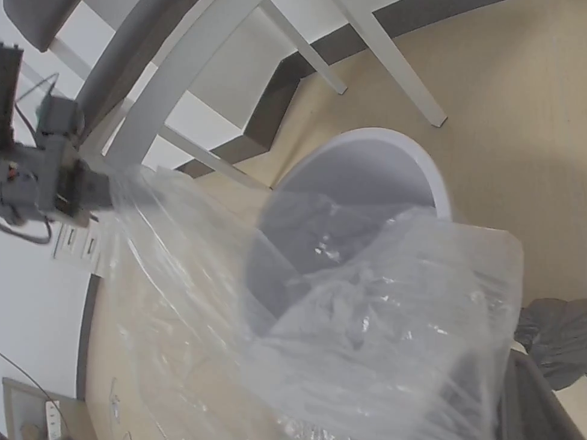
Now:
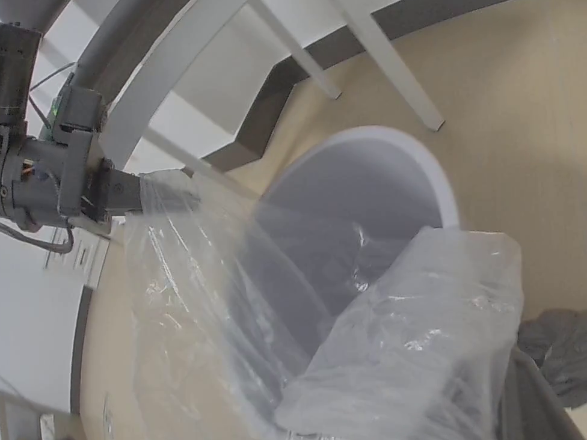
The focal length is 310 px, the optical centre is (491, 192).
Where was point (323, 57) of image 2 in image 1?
[329, 53]
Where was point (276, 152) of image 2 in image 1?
[284, 145]
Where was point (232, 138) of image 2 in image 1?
[240, 131]
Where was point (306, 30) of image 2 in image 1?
[312, 27]
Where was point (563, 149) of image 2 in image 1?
[558, 147]
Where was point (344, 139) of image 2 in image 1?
[349, 139]
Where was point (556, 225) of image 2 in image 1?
[549, 220]
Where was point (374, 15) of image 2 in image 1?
[376, 14]
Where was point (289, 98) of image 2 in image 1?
[296, 92]
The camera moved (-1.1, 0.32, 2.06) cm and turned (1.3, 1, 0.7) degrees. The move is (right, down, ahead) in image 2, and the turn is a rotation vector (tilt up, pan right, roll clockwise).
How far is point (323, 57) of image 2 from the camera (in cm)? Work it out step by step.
Match in image 1: (329, 53)
Lens distortion: too large to triangulate
Estimated depth ≈ 78.7 cm
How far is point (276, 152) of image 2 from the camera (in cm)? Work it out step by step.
Match in image 1: (284, 145)
Lens distortion: too large to triangulate
Estimated depth ≈ 72.5 cm
